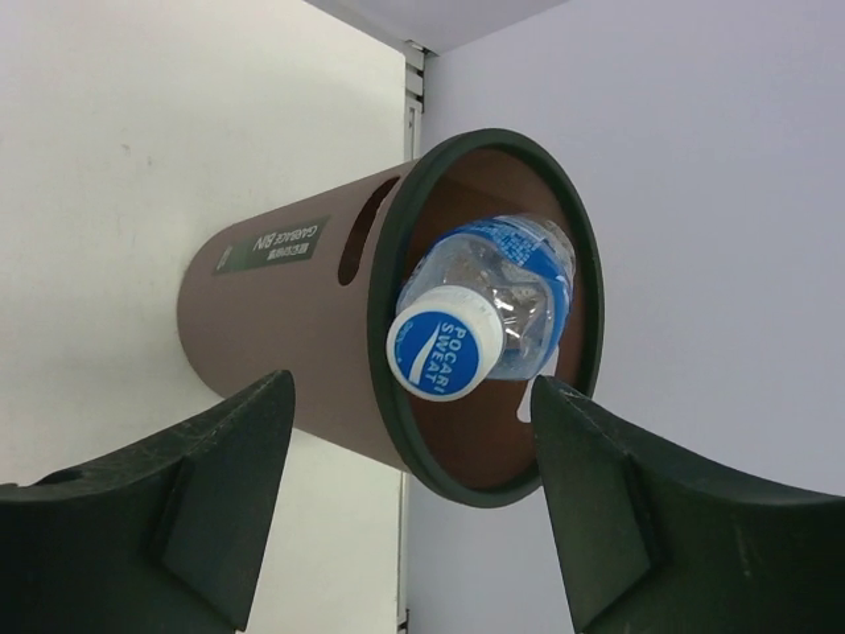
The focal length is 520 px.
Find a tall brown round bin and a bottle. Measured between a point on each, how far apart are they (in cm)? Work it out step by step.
Tall brown round bin: pixel (292, 289), depth ≈ 26.9 cm
Bottle: pixel (482, 307), depth ≈ 15.9 cm
Offset in the image plane ≈ 8.6 cm
Depth offset = 26.9 - 15.9 = 11.0 cm
Distance = √(offset in the image plane² + depth offset²) = √(8.6² + 11.0²) = 14.0 cm
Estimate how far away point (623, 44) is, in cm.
46.0
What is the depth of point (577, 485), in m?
0.105
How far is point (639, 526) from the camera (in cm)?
7.7
